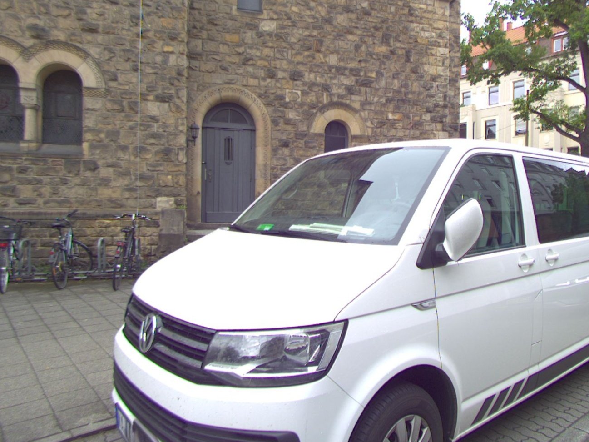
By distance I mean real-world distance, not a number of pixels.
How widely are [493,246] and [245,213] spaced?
1738mm

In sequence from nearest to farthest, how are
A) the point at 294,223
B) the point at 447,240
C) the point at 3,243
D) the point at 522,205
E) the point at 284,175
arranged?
the point at 294,223, the point at 522,205, the point at 447,240, the point at 284,175, the point at 3,243

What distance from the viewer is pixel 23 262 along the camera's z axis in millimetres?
8054

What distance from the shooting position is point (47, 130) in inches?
355

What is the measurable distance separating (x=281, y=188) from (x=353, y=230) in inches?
52.1

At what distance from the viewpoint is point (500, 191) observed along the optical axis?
2.98 meters

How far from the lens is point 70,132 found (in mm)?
9078

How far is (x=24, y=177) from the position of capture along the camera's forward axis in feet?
28.2

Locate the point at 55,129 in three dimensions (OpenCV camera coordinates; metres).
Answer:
(-4.59, -1.71, 9.04)

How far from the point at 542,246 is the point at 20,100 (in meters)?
9.04

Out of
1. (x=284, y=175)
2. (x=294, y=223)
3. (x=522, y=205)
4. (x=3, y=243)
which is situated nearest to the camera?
(x=294, y=223)

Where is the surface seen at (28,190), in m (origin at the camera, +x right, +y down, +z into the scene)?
(-4.82, -0.55, 8.61)

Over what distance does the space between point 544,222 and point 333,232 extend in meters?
1.69

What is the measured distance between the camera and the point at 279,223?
3.06m

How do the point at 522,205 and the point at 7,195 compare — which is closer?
the point at 522,205

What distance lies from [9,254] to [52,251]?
65 cm

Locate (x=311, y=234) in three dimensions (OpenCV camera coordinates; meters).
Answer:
(0.10, 0.07, 2.40)

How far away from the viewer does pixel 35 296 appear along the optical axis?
6.80 metres

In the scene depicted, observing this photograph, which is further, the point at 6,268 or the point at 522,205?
the point at 6,268

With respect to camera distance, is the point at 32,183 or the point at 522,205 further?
the point at 32,183

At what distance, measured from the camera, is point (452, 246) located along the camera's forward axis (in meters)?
3.12

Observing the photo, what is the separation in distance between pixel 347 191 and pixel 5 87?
788cm

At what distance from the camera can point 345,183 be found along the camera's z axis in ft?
13.3
